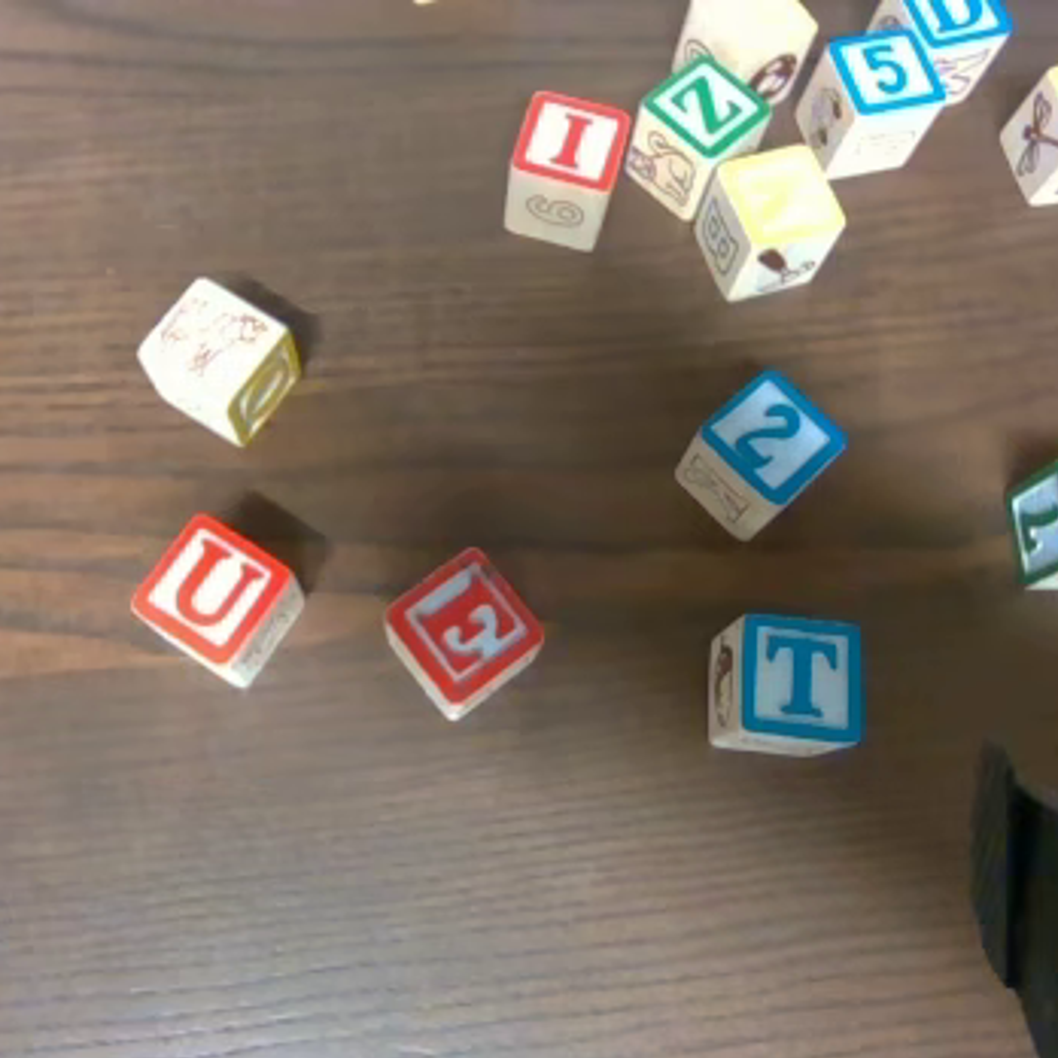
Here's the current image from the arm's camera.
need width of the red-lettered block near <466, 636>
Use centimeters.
3.1 cm

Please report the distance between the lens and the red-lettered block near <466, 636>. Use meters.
0.243 m

